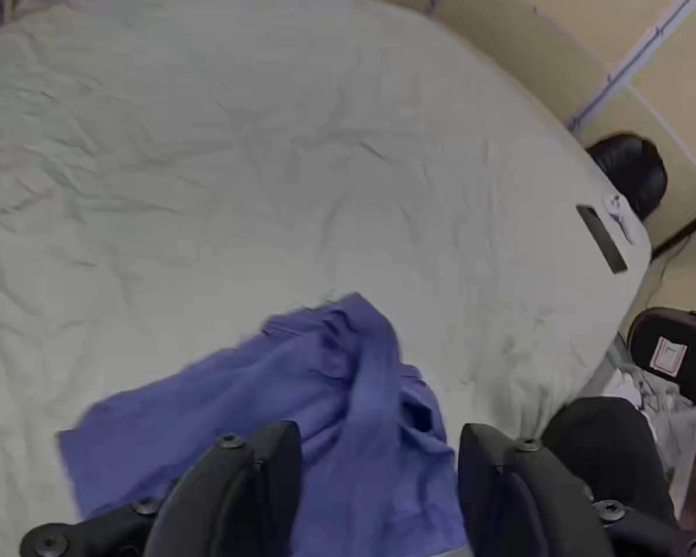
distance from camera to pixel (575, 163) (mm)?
It's roughly 695 mm from the lens.
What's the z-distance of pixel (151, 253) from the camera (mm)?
Pixel (151, 253) sits about 255 mm away.
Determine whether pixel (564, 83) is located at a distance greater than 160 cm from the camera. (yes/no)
No.
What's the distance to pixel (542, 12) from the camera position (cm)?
92.2 cm or so.
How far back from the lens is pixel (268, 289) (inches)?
Maybe 10.9 in.
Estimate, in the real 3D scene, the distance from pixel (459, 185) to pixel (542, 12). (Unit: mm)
Best guess: 1266 mm.
